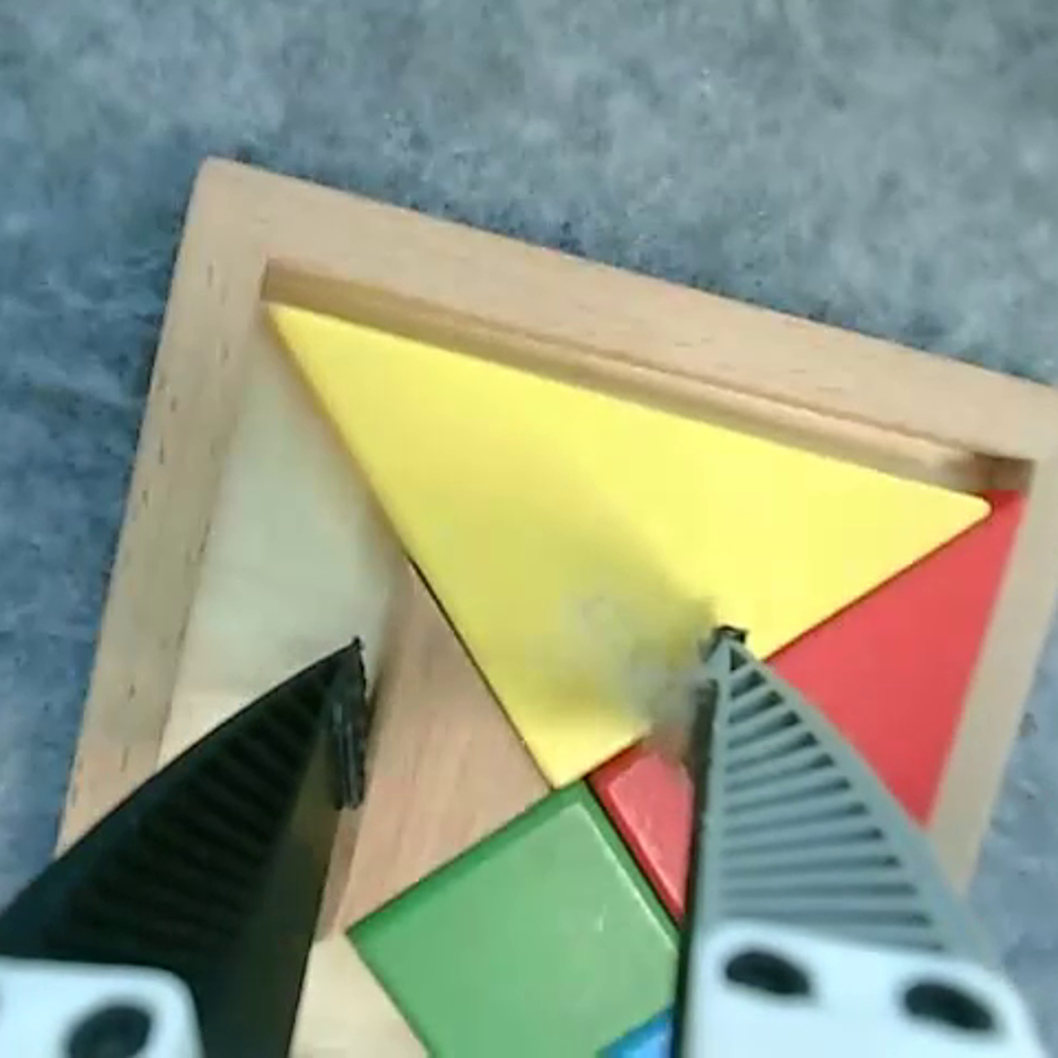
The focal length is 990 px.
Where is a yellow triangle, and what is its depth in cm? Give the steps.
Position in the image: (583, 527)
Edges: (533, 752), (631, 401)
Size in the image = sqrt((631 - 533)^2 + (752 - 401)^2) = 364 px
Physical size: about 4.5 cm
Depth = focal length * physical size / size in the image = 990 * 4.5 / 364 = 12.2 cm
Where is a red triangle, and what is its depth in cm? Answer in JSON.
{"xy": [887, 666], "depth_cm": 12.9}
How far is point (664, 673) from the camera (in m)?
0.12
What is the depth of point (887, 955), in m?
0.07
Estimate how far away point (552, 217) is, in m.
0.12
